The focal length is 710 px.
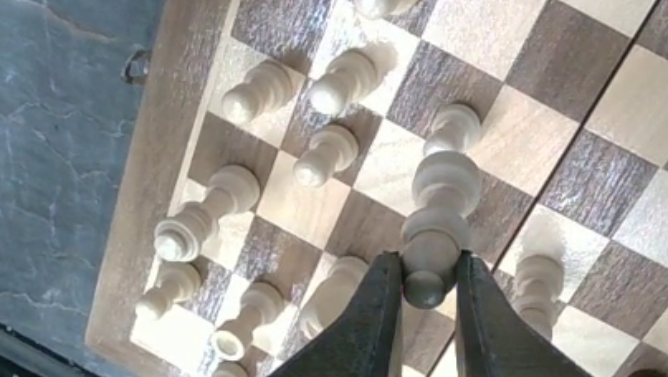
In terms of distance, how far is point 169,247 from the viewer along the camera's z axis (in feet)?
0.770

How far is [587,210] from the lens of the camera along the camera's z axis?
0.229 m

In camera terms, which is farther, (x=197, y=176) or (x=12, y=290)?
(x=12, y=290)

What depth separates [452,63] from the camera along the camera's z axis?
0.225 meters

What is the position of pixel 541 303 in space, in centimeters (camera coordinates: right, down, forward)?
(6.6, 3.7, 22.1)

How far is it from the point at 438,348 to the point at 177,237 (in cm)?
10.9

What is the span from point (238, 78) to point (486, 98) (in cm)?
8.8

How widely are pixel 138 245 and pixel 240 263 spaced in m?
0.046

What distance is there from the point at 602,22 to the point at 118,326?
244 mm

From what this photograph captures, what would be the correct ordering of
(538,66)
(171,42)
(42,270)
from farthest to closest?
(42,270) → (171,42) → (538,66)

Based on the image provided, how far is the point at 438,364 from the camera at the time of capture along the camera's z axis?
279 mm

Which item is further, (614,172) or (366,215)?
(366,215)

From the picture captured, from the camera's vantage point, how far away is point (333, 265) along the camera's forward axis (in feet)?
0.897

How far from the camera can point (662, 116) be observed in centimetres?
20.7

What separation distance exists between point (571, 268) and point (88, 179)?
0.706ft

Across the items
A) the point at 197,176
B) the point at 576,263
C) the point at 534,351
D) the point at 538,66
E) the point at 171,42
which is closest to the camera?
the point at 534,351

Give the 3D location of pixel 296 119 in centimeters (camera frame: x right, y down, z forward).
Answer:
(-1.2, -2.4, 25.5)

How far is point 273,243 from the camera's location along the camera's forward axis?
282 mm

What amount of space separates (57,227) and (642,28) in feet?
0.907

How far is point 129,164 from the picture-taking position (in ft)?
0.953

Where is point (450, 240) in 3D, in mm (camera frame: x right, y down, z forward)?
(24, 11, 144)

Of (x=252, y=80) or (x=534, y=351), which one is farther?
(x=252, y=80)

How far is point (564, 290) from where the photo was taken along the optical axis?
0.801 feet
